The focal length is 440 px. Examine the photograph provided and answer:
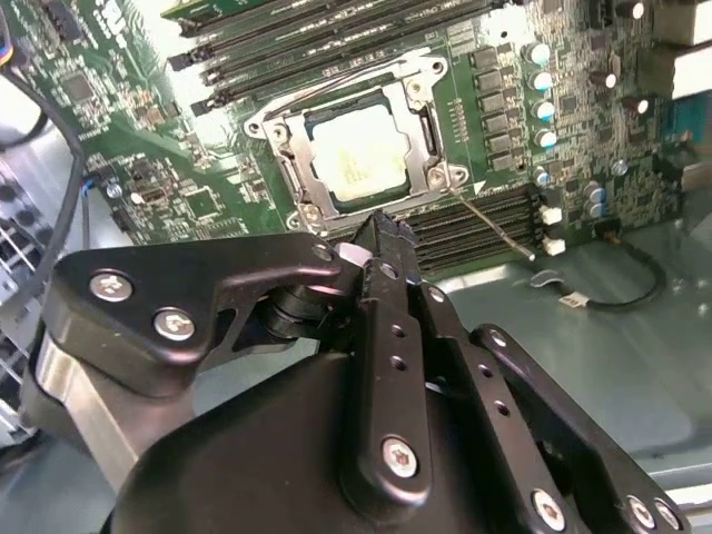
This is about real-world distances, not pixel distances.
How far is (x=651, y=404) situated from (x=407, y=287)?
11.9 centimetres

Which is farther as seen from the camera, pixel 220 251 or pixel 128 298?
pixel 220 251

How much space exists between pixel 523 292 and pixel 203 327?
0.211m

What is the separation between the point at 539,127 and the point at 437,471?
19.7 cm

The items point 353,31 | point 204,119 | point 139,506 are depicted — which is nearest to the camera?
point 139,506

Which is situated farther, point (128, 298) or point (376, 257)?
point (376, 257)

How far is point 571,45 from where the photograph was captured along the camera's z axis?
20.0 cm

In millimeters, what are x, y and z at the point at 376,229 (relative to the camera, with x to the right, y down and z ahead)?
(8, -12, 150)

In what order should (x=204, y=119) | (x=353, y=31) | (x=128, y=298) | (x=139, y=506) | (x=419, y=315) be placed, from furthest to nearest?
(x=204, y=119), (x=353, y=31), (x=419, y=315), (x=128, y=298), (x=139, y=506)

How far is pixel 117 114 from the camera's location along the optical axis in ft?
0.718

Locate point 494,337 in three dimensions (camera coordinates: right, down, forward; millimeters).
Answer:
(37, 19, 115)

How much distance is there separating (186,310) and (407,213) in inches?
7.33

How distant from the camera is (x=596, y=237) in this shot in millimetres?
254

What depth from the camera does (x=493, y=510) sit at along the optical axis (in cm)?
6.6

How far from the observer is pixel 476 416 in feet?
0.260

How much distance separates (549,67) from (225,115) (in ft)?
0.515

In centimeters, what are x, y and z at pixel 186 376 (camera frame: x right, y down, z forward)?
(-2.6, 1.7, 6.8)

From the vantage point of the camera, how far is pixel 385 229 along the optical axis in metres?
0.152

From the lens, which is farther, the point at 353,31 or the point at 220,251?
the point at 353,31

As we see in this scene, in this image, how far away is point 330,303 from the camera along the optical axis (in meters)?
0.111

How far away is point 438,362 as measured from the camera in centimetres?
10.0

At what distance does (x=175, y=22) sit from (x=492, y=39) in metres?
0.138

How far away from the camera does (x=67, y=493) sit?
0.219m
